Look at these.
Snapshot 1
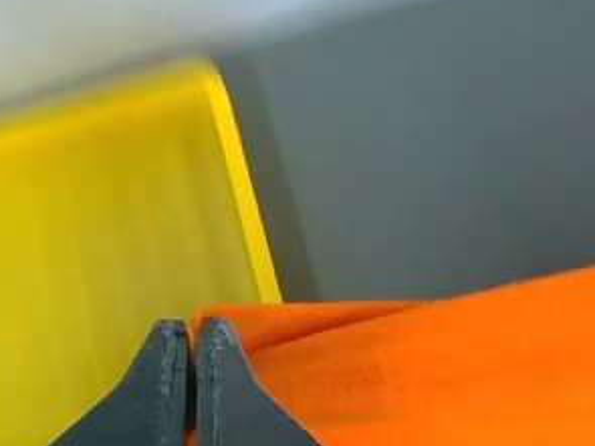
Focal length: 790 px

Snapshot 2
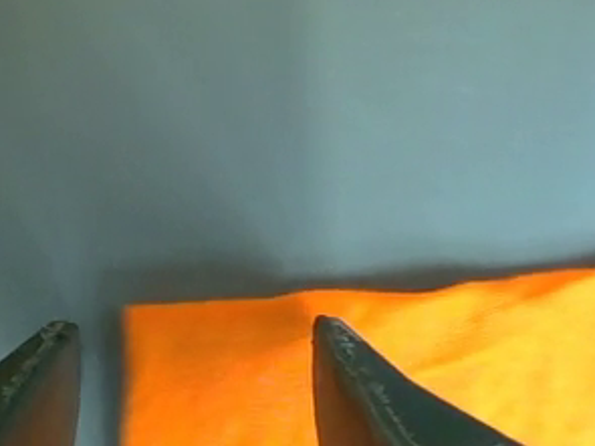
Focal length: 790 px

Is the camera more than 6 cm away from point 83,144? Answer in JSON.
{"result": true}
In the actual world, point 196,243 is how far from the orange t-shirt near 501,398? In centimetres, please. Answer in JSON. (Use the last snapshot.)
{"result_cm": 7.7}
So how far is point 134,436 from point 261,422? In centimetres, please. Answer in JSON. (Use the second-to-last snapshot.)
{"result_cm": 1.6}
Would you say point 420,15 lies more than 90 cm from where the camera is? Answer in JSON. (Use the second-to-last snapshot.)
{"result": false}
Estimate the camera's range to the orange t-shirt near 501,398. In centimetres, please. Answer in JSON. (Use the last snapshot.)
{"result_cm": 17.7}
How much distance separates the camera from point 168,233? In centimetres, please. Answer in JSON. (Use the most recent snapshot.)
{"result_cm": 14.6}
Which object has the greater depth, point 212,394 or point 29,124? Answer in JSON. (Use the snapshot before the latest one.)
{"result": "point 29,124"}
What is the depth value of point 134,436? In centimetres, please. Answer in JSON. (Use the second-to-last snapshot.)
{"result_cm": 8.7}
